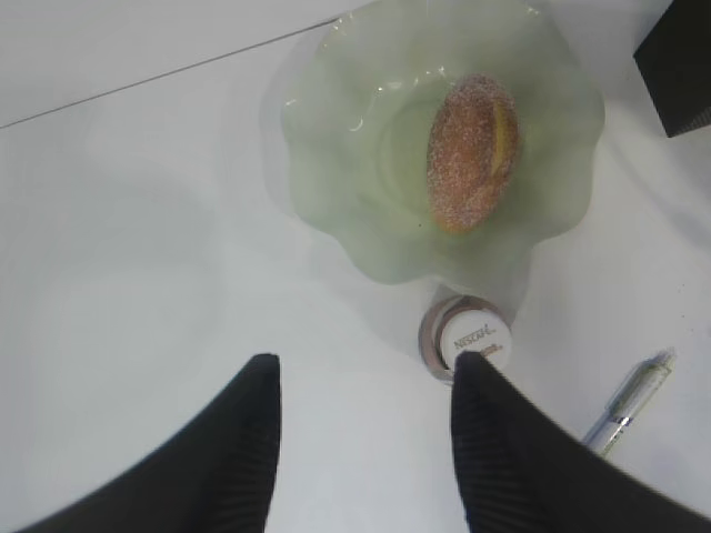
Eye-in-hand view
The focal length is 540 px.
Query: fingers -> the pen holder at (672, 58): lateral, vertical, depth?
Result: 0.210 m to the right, then 0.059 m up, then 0.294 m forward
